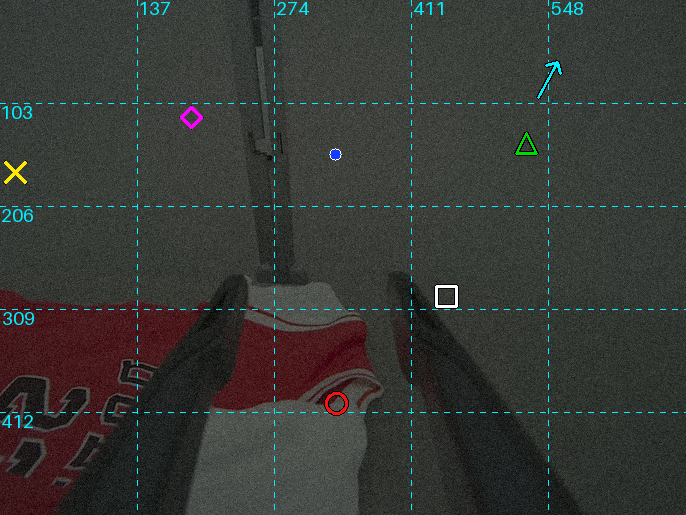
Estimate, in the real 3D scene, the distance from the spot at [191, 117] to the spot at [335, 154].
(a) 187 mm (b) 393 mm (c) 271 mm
c
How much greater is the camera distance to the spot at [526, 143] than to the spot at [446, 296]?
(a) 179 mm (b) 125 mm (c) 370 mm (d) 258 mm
a
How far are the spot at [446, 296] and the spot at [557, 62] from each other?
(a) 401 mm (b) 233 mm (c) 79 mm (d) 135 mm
a
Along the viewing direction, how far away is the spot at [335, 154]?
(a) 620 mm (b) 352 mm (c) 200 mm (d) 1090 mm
a
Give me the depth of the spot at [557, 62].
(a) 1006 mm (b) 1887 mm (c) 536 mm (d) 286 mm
c
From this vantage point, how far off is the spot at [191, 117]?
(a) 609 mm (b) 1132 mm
a
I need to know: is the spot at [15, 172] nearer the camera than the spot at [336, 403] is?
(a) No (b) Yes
a
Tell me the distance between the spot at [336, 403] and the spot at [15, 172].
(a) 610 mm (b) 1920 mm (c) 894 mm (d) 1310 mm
c
